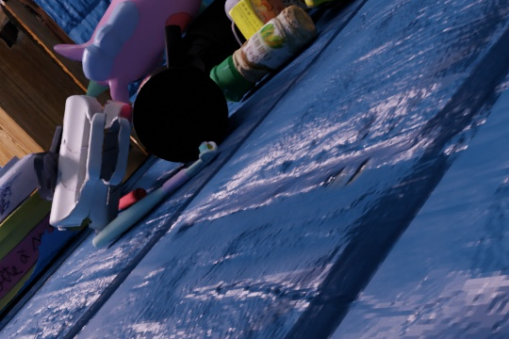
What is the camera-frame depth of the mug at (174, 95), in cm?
78.0
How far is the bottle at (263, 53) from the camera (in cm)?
82.1
